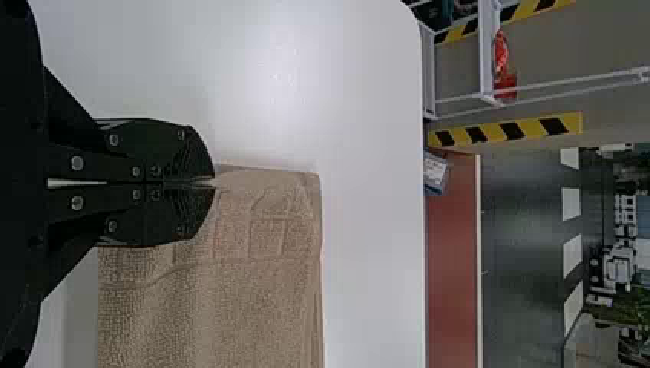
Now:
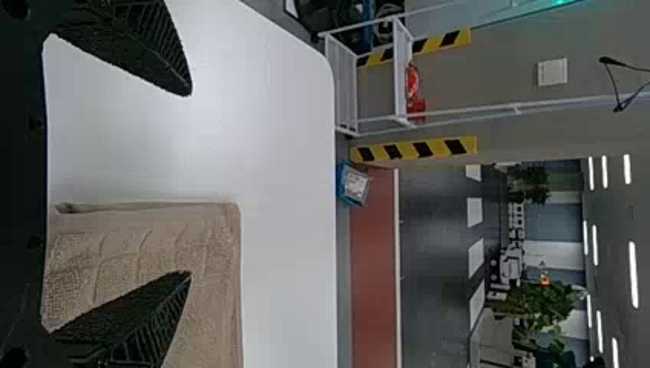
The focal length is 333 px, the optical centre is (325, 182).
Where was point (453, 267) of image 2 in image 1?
[543, 265]
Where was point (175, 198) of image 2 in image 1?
[250, 163]
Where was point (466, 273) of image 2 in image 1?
[560, 273]
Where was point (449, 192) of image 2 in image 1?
[540, 181]
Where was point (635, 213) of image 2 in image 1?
out of view
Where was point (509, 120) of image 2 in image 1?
[629, 90]
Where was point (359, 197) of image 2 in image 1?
[437, 184]
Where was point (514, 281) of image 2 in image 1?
[622, 285]
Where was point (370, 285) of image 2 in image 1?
[448, 279]
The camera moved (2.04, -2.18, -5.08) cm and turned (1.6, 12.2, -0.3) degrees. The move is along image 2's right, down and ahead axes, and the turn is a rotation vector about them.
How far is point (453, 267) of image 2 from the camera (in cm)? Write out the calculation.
Match in image 1: (543, 265)
Lens distortion: small
Corrected for the turn = (543, 265) rotated by (-1.6, -12.2, 0.3) degrees = (454, 267)
Disparity in x = 454 - 453 = 1 px, too small to triangulate
Depth ≈ 487.3 cm
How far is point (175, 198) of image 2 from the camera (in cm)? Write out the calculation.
Match in image 1: (250, 163)
Lens distortion: small
Corrected for the turn = (250, 163) rotated by (-1.6, -12.2, 0.3) degrees = (171, 171)
Disparity in y = 171 - 198 = -27 px
Pixels from centre = 171 - 182 = -11 px
Depth = (focal length · move down - pixels from centre · move ahead) / disparity = (333 · (-2.18) - (-11) · (-5.08)) / (-27) = (-725.94 - 55.88) / (-27) = -781.82 / (-27) = 29.0 cm
